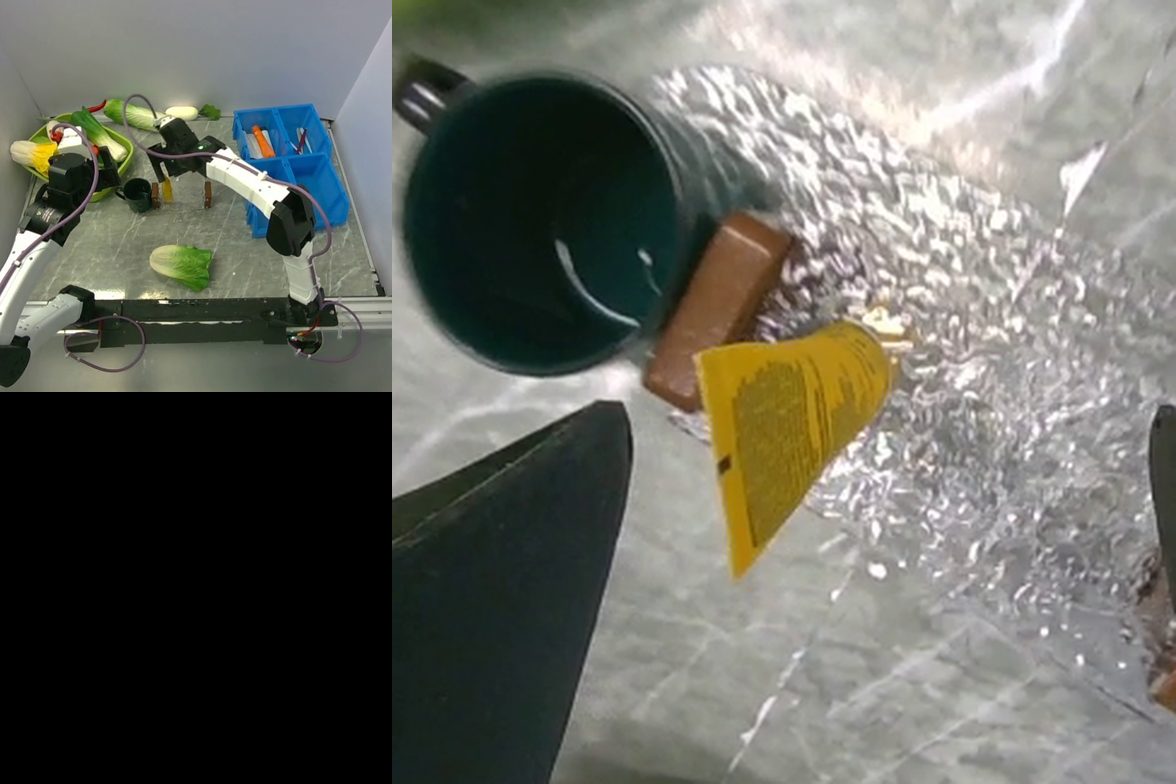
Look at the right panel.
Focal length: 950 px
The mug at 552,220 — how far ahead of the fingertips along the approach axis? about 16.3 cm
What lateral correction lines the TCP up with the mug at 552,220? left: 12.9 cm
